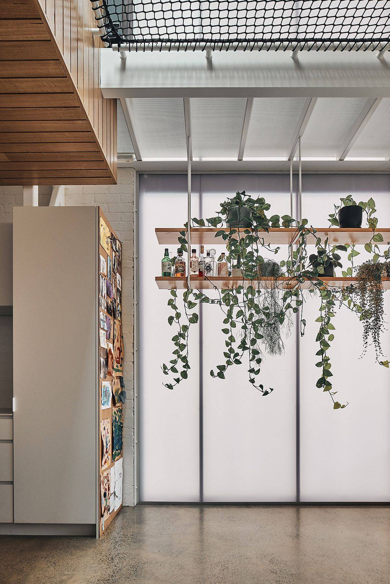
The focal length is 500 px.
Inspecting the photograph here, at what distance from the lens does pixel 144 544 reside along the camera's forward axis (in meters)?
3.27

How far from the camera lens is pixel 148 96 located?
2779 mm

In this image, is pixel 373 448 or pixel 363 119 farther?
pixel 373 448

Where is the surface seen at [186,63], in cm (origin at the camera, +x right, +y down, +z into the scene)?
(-5, -121, 267)

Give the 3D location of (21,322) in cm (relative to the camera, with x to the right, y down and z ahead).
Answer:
(-119, 21, 345)

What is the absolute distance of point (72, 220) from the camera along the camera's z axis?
11.4 feet

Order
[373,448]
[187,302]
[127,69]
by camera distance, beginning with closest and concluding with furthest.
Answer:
[127,69]
[187,302]
[373,448]

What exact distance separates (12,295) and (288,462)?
2588 mm

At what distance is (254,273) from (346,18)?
57.7 inches

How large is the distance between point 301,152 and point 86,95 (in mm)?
2143

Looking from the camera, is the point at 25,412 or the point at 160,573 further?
the point at 25,412

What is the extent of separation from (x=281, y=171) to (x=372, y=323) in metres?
1.64

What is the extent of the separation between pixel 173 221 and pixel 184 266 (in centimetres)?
108

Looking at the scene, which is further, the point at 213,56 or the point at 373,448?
the point at 373,448

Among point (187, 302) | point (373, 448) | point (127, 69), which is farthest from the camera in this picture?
point (373, 448)

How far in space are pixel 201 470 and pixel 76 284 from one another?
194cm

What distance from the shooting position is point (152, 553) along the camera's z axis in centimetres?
313

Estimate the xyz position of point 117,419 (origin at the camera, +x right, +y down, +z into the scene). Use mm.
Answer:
(-614, 1009, 3982)

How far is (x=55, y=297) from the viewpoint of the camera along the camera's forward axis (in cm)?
346

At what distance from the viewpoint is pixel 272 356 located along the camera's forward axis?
429 cm

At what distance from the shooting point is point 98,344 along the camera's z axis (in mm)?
3457

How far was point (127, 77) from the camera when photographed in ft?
8.68

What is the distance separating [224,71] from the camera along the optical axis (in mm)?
2684
